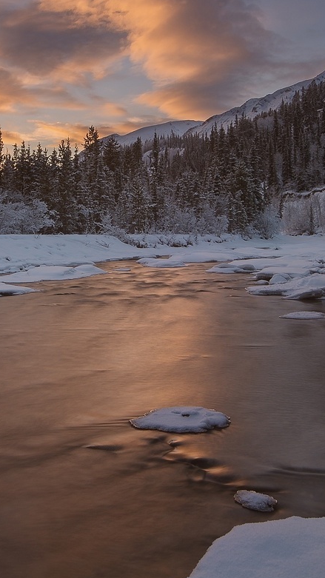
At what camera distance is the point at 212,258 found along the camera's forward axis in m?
42.6

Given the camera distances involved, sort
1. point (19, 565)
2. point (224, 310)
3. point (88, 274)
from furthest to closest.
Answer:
point (88, 274)
point (224, 310)
point (19, 565)

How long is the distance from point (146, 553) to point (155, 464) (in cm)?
183

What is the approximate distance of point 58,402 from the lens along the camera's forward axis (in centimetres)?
884

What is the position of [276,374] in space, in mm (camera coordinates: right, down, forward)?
(2223, 1618, 10648)

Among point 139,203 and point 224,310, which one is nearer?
point 224,310

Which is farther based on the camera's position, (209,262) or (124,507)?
(209,262)

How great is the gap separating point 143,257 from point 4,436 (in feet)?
116

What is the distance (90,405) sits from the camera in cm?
871

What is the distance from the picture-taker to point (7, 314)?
56.1ft

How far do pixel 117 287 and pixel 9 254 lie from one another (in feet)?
31.5

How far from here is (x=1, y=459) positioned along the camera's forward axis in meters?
6.65

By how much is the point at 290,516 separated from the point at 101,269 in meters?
27.4

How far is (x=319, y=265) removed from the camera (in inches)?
1213

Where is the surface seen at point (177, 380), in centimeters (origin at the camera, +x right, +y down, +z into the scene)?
(27, 170, 1027)

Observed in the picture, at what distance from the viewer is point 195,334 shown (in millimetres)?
14675

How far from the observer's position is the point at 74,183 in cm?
6007

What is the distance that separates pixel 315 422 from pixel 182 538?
12.0 ft

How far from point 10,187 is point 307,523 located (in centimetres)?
6085

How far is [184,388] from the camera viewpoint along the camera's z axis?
9.78 meters

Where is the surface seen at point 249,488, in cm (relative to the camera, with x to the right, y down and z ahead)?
(91, 206, 589)

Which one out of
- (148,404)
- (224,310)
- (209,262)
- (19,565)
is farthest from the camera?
(209,262)

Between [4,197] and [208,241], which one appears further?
[208,241]
